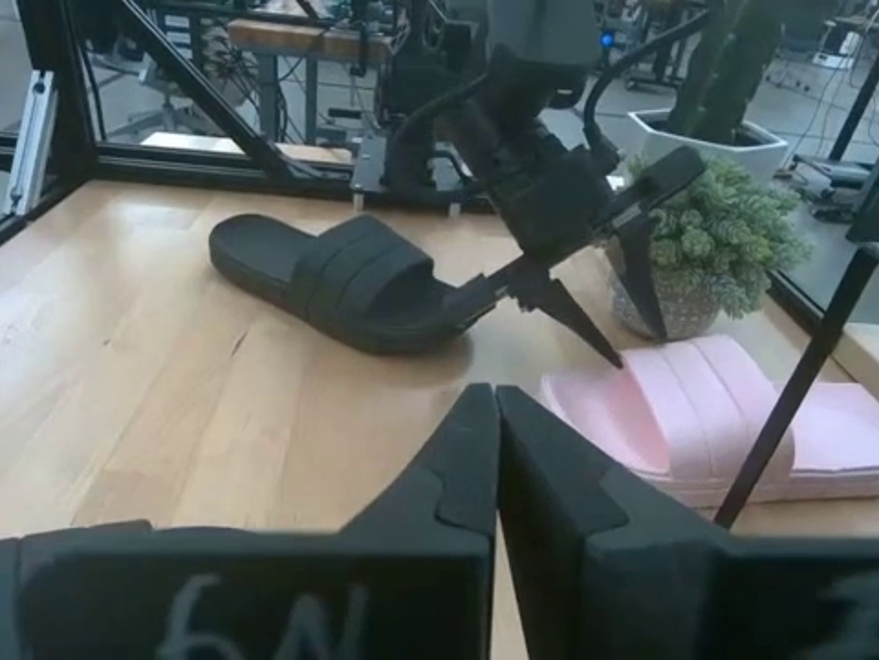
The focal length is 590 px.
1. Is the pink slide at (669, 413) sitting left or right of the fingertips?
I'd say right.
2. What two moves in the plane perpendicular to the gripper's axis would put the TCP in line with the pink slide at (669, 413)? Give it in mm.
It's 122 mm right and 107 mm down.
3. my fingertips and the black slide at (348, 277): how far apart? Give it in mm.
329 mm away.
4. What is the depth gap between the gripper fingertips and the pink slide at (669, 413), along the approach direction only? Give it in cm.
The pink slide at (669, 413) is 19.9 cm ahead.
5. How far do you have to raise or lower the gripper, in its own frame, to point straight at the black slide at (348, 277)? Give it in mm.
It's 61 mm down in the gripper's frame.
